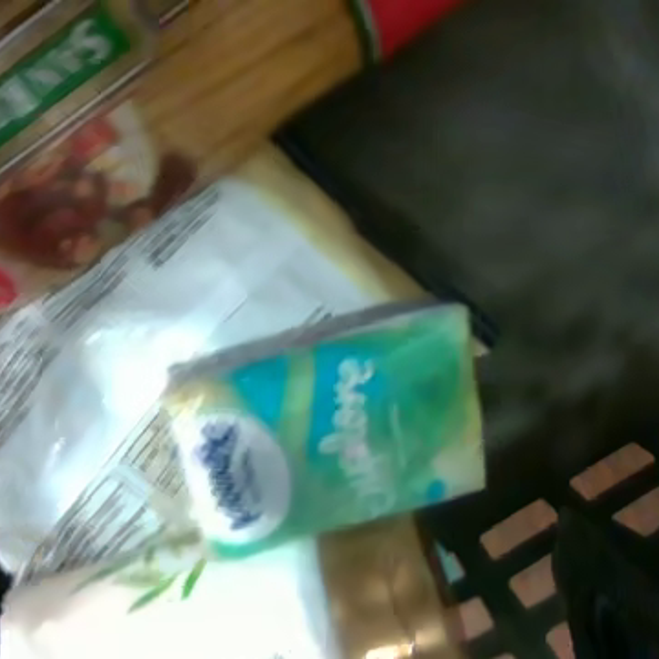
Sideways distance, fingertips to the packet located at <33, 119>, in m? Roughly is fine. In the left-right direction, the packet located at <33, 119> is displaced from the claw by 0.06 meters left.
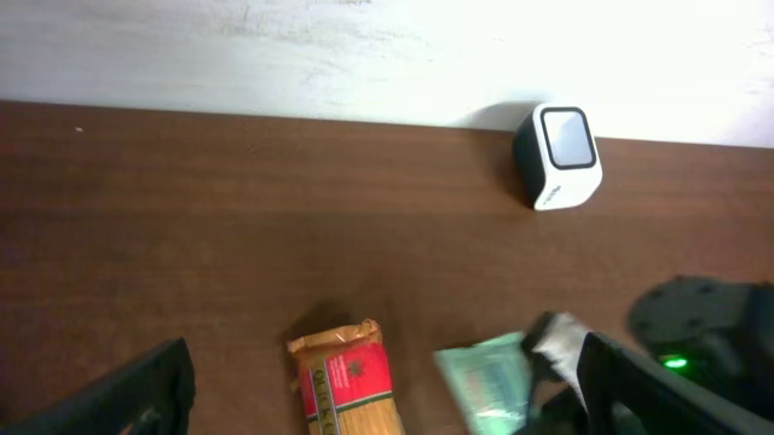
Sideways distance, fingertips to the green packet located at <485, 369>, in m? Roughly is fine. In the left-right direction, the green packet located at <485, 369> is displaced from the claw by 0.10 meters right.
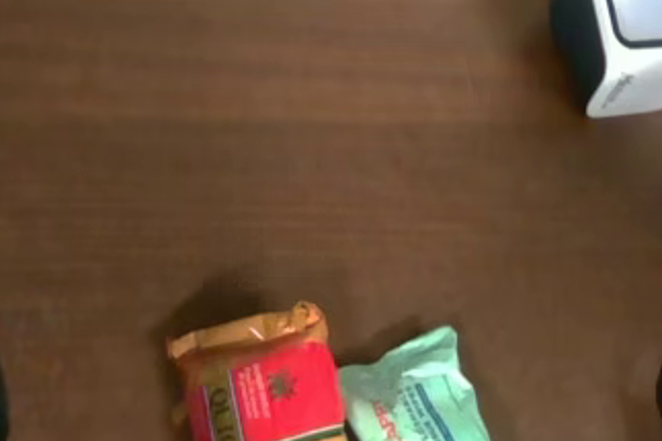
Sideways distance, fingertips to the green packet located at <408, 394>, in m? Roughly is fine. In the left-right direction, the green packet located at <408, 394> is displaced from the claw by 0.04 meters right.
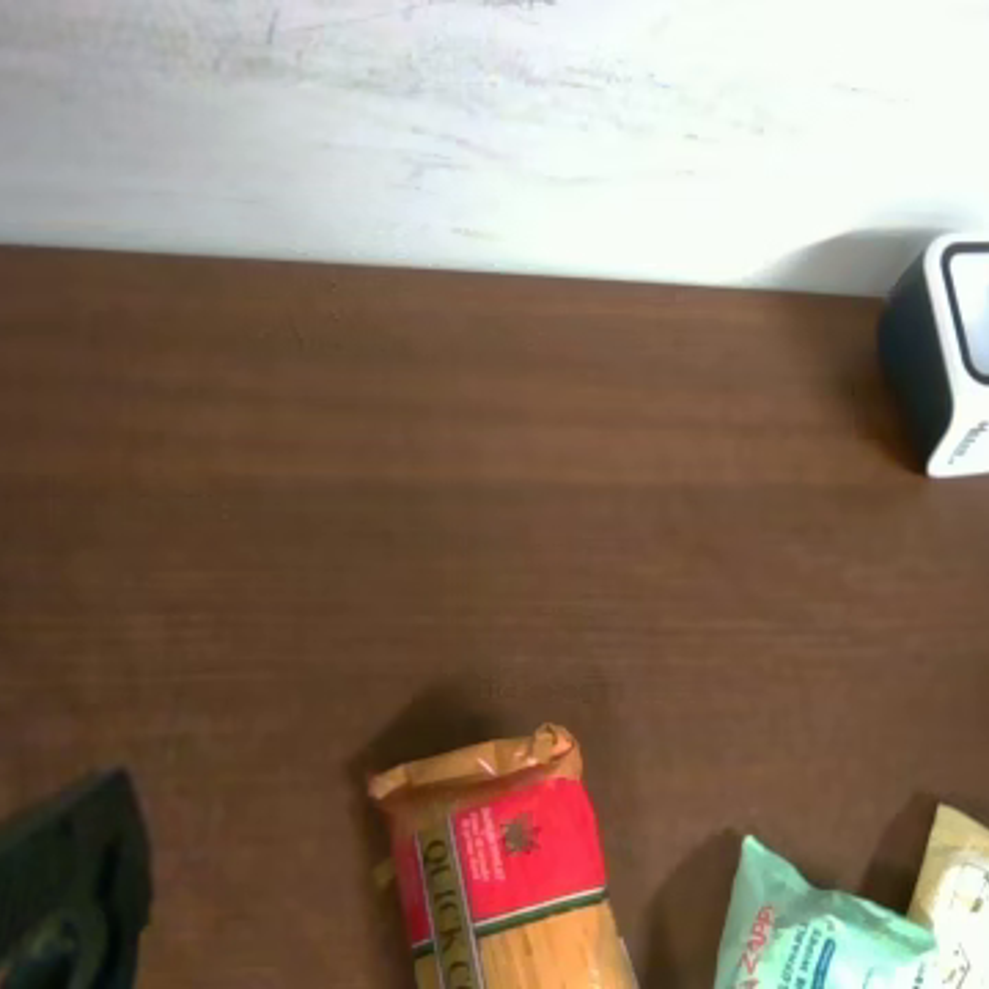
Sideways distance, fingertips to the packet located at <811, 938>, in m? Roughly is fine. In the left-right direction, the packet located at <811, 938> is displaced from the claw by 0.09 meters right.
